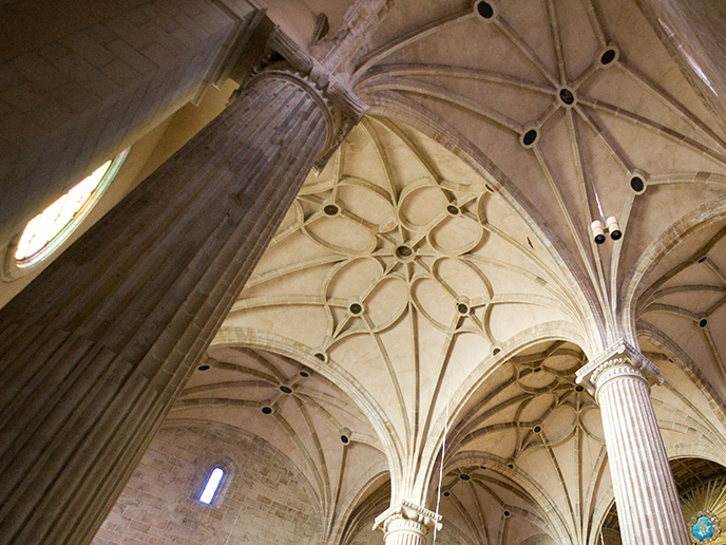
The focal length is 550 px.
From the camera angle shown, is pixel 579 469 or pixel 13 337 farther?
pixel 579 469

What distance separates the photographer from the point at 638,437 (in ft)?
24.4

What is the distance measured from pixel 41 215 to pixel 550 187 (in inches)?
343

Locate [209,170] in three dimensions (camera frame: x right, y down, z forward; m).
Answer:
(-1.21, -0.80, 4.40)

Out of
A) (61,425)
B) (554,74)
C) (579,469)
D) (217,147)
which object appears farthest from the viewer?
(579,469)

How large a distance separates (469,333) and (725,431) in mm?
6168

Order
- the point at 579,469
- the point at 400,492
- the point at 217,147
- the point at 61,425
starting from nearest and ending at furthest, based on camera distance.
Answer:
1. the point at 61,425
2. the point at 217,147
3. the point at 400,492
4. the point at 579,469

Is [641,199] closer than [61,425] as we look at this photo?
No

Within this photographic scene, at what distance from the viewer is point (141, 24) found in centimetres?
383

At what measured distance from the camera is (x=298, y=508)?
1546 centimetres

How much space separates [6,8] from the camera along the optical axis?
302 centimetres

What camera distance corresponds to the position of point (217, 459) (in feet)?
49.4

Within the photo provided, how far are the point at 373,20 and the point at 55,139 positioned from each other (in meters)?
5.51

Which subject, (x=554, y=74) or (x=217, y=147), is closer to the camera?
(x=217, y=147)

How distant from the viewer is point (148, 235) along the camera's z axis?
12.2 feet

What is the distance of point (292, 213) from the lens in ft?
40.3

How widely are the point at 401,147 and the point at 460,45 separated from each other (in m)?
2.21

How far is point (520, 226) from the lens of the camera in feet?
36.7

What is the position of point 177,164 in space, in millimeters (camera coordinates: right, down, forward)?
(-1434, -839, 4330)

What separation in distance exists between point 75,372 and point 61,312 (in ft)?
1.21

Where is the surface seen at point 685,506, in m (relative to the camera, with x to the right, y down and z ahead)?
(9.38, 6.80, 15.71)

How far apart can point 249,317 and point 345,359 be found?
108 inches

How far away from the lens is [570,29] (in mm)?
9759
